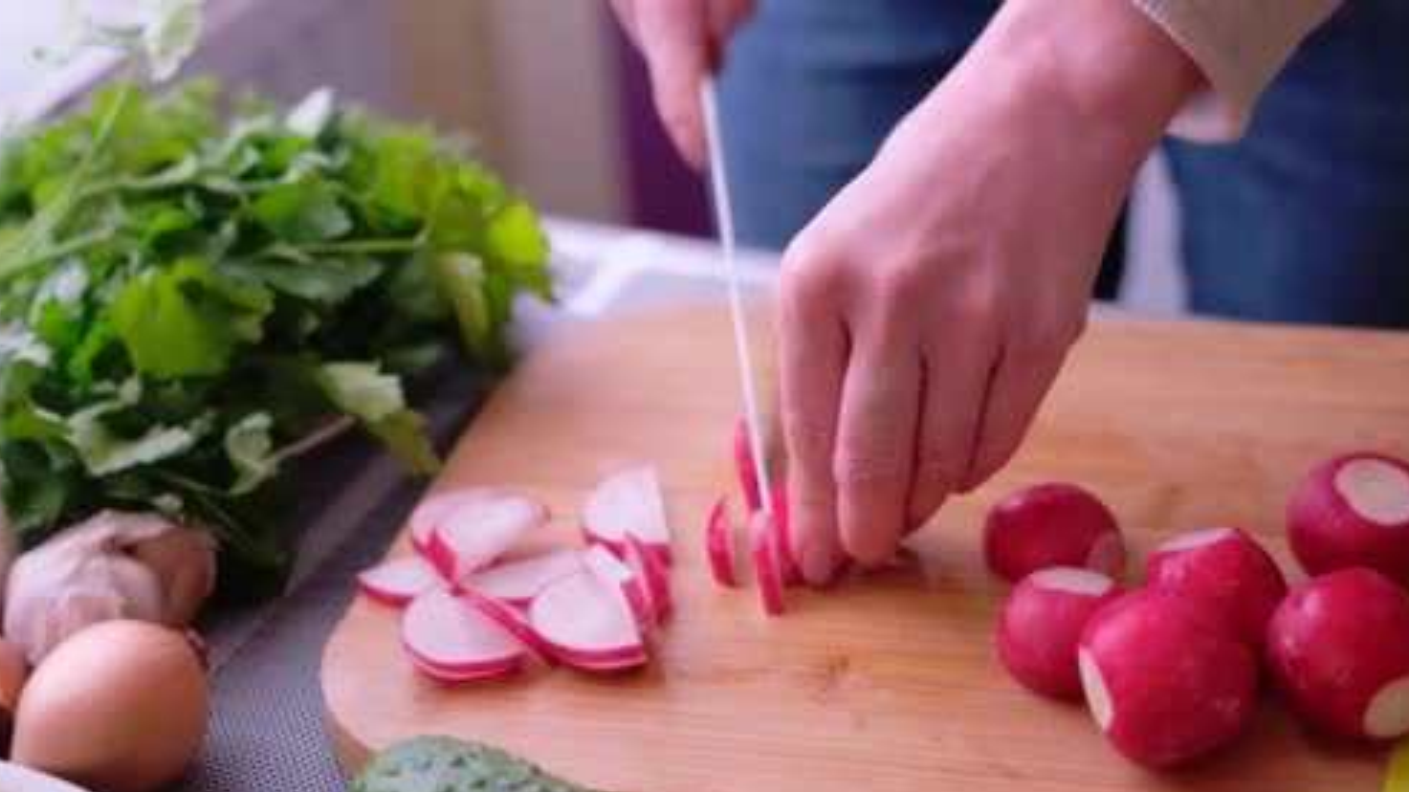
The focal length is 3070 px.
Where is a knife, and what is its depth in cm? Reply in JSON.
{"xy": [736, 317], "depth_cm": 88.3}
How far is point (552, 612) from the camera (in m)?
0.827
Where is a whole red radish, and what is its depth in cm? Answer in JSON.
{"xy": [1355, 655], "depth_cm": 75.4}
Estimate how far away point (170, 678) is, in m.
0.779
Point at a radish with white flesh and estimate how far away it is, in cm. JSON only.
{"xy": [1166, 678], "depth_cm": 75.1}
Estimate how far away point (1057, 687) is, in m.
0.791
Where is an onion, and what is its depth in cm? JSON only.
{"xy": [116, 710], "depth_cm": 77.1}
